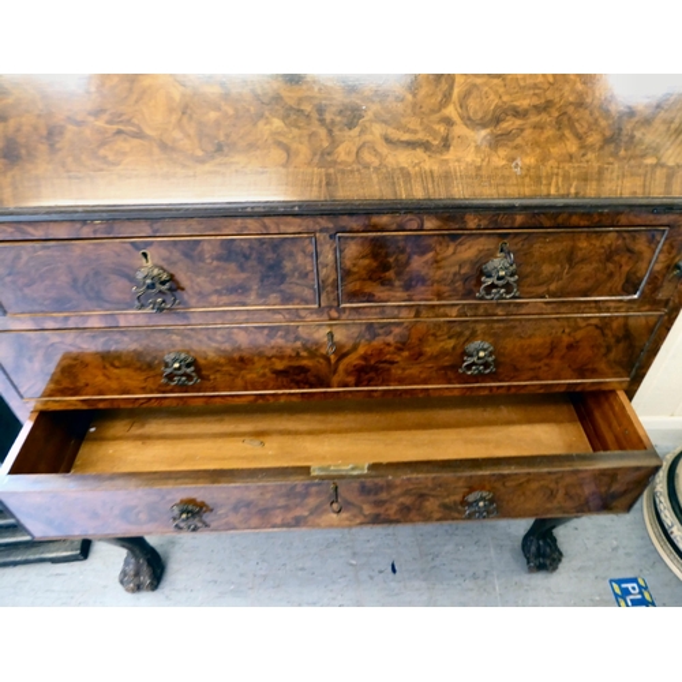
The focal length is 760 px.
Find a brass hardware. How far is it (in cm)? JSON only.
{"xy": [153, 287], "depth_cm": 92.0}
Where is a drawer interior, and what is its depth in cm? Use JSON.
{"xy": [328, 435], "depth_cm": 111.6}
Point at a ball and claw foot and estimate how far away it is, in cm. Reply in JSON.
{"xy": [139, 565], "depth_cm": 118.7}
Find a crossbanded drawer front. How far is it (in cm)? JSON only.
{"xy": [495, 266], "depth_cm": 91.8}
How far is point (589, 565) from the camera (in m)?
1.24
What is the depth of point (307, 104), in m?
0.93
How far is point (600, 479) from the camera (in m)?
0.97
